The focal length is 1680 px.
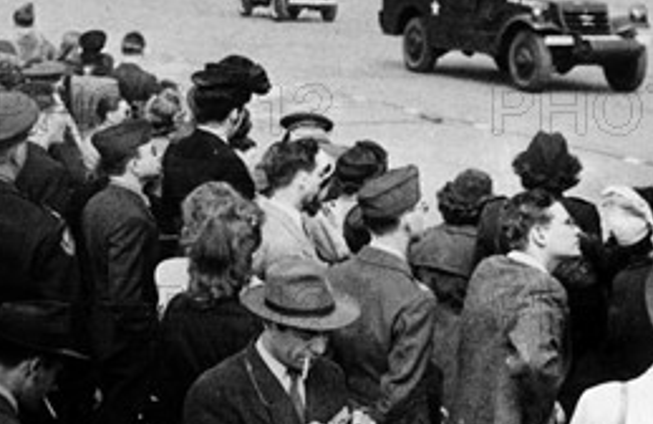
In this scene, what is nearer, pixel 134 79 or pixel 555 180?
pixel 555 180

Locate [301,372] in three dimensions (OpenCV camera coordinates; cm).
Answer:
(-7, 42, 446)

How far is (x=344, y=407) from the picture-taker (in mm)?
4499

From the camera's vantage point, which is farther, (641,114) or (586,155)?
(641,114)

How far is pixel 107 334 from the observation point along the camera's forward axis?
6141 mm

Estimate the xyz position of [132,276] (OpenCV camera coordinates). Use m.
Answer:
(-0.72, 0.24, 6.17)

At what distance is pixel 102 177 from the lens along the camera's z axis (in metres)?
6.89

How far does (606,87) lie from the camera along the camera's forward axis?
2265 cm

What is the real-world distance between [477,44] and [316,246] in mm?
16779

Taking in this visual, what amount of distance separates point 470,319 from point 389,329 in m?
0.27

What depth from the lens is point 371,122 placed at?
18707 mm

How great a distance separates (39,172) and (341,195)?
122 centimetres

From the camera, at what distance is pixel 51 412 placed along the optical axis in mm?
6138

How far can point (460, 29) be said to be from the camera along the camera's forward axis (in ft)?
75.8

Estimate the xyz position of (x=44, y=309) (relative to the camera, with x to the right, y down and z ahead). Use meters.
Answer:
(-0.67, 0.23, 3.99)

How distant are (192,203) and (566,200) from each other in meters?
1.95

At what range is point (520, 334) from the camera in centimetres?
502

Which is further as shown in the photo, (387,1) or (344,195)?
(387,1)

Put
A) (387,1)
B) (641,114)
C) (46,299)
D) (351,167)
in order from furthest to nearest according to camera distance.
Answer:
(387,1) > (641,114) > (351,167) > (46,299)

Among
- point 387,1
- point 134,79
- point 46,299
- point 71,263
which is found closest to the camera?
point 46,299

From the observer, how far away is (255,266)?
5.69m

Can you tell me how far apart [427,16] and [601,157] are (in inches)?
298

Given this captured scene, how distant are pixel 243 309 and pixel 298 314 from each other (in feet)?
2.07
